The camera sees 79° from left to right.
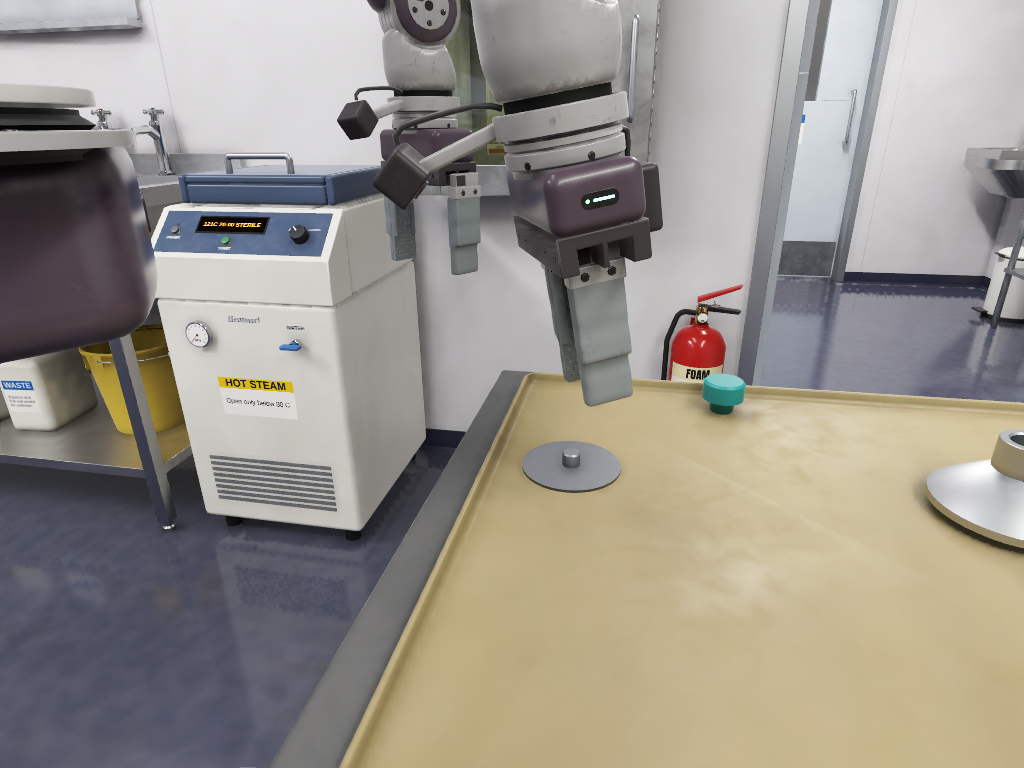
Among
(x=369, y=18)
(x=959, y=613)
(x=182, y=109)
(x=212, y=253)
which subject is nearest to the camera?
(x=959, y=613)

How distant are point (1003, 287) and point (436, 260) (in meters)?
3.092

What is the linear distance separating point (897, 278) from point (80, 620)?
15.519ft

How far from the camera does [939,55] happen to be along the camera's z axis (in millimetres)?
3728

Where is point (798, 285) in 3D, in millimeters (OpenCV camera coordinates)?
(1946, -669, 4243)

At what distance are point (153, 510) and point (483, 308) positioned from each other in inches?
44.83

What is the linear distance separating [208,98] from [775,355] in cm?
253.7

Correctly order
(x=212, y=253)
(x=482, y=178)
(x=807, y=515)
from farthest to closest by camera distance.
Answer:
(x=482, y=178) > (x=212, y=253) > (x=807, y=515)

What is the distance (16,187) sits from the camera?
0.215 meters

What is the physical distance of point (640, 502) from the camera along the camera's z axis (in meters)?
0.409

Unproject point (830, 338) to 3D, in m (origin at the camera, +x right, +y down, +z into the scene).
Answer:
(1.635, -0.234, 3.206)

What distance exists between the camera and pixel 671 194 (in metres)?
1.698

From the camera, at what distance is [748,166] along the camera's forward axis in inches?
64.38

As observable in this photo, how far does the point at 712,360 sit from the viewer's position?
168.3 cm

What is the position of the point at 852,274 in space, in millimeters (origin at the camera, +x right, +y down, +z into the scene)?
(2332, -750, 4278)

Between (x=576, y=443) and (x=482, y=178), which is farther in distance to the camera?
(x=482, y=178)

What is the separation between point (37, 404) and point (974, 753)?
2205 mm

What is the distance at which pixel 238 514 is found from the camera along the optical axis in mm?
1687

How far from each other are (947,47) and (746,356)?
3.298m

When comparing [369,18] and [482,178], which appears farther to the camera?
[369,18]

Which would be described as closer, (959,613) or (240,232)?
(959,613)

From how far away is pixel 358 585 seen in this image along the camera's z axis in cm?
152.0

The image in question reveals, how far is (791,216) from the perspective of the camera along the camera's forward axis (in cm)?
430.0
